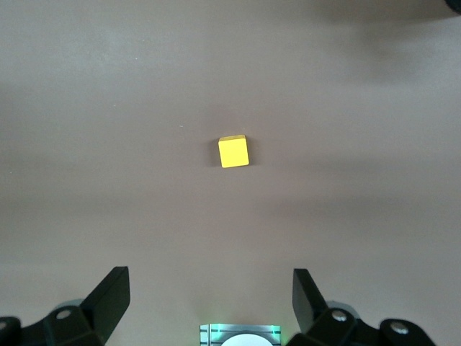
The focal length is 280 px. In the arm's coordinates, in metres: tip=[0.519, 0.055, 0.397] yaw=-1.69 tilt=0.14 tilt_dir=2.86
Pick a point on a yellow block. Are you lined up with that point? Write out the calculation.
Yellow block: pixel (233, 147)
Going straight down, the gripper lands at: (228, 158)
Error right in the picture ≈ 0.009 m
Error up in the picture ≈ 0.020 m
Picture right, in the arm's axes = (cos(yaw), sin(yaw)) = (cos(-1.69), sin(-1.69)) = (-0.119, -0.993)
Picture up, in the arm's axes = (-sin(yaw), cos(yaw)) = (0.993, -0.119)
Move = error right × picture right + error up × picture up = 0.009 × (-0.119, -0.993) + 0.020 × (0.993, -0.119) = (0.019, -0.011) m
Target = tip + move = (0.519, 0.055) + (0.019, -0.011) = (0.538, 0.044) m
Length of the move = √(0.019² + (-0.011)²) = 0.022 m
Lined up (within 0.02 m)? 0.022 ≥ 0.02, so no
